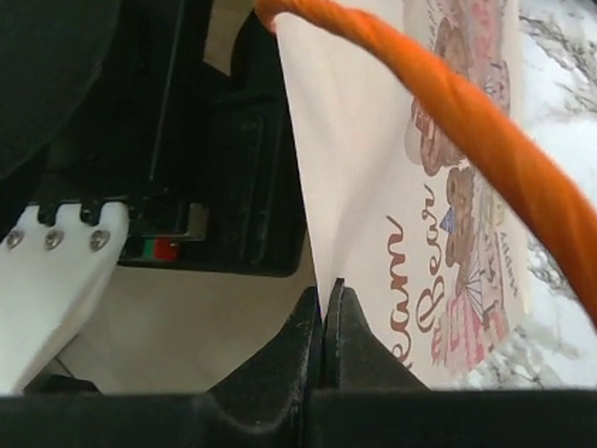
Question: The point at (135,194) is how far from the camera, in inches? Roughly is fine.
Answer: 6 in

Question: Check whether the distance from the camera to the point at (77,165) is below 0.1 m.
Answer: no

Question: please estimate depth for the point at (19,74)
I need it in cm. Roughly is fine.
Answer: 6 cm

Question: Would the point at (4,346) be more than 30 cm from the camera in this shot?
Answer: no

